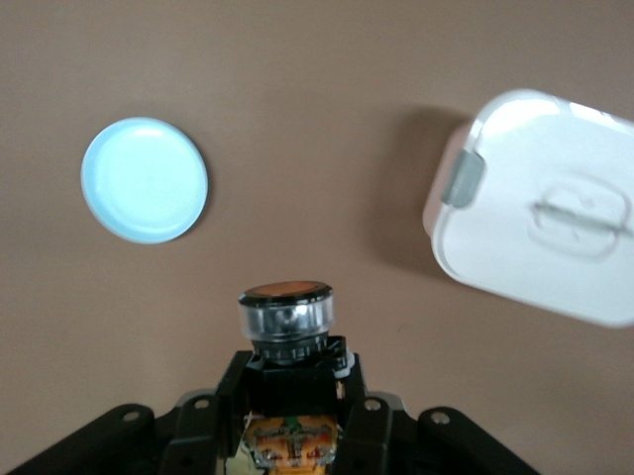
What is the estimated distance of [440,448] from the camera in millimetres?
100

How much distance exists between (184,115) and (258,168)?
133 millimetres

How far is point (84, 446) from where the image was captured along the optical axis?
0.10 meters

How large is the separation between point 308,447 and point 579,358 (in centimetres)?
74.4

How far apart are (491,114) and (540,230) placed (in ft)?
0.51

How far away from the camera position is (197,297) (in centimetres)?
64.1

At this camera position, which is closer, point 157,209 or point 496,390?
point 157,209

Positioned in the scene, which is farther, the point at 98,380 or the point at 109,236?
the point at 98,380

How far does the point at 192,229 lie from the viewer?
2.009 feet

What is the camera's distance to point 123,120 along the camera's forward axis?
56.8 cm

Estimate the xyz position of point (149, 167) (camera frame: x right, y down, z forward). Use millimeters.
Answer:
(-261, -113, 584)

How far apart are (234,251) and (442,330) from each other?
14.97 inches

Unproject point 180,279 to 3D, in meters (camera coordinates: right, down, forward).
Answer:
(-0.230, 0.062, 0.632)

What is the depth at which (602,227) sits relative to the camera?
47.0cm

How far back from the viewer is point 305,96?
0.57m

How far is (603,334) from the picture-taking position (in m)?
0.68

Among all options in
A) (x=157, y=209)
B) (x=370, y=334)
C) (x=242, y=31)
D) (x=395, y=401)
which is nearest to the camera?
(x=395, y=401)

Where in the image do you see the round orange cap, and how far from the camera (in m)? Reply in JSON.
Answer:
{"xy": [287, 291], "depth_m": 0.136}
